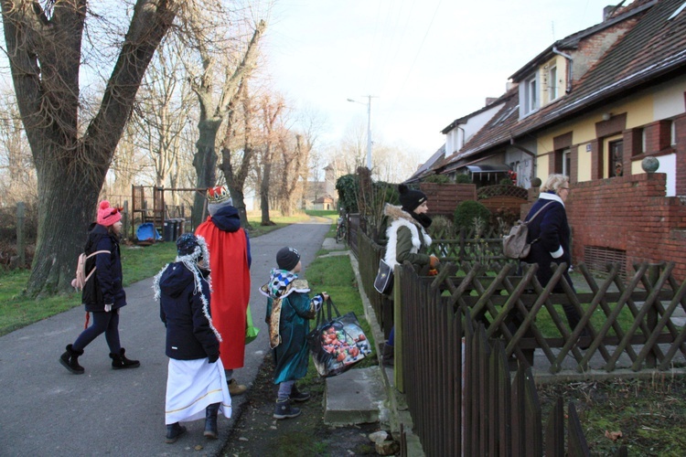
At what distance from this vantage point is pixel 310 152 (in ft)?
197

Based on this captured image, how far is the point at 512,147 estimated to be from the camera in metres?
19.6

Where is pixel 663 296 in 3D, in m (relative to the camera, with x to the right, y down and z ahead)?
(2.73, 0.58, 4.70)

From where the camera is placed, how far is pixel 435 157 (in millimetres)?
40250

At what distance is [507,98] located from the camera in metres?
27.5

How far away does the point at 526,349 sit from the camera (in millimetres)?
4836

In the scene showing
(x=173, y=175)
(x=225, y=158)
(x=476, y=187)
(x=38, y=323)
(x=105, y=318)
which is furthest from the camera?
(x=173, y=175)

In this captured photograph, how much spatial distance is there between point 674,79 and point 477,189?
9.17 meters

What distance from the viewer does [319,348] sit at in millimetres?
4465

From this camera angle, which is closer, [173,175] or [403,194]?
[403,194]

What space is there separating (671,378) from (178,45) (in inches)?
412

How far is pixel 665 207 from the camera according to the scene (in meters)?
8.84

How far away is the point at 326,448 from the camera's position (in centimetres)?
407

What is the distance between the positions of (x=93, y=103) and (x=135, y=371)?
6409 mm

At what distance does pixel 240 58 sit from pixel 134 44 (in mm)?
13301

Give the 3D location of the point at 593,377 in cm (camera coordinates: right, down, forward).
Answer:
(213, 126, 470)

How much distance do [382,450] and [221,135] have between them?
2979 centimetres

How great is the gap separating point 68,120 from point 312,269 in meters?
6.44

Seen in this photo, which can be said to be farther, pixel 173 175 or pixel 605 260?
pixel 173 175

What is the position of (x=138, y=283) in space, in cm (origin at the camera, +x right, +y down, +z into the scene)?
(-451, 122, 1219)

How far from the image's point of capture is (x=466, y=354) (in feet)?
7.89

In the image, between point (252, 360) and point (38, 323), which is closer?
point (252, 360)

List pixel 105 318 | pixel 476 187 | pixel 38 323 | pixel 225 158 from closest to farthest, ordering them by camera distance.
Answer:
pixel 105 318 < pixel 38 323 < pixel 476 187 < pixel 225 158
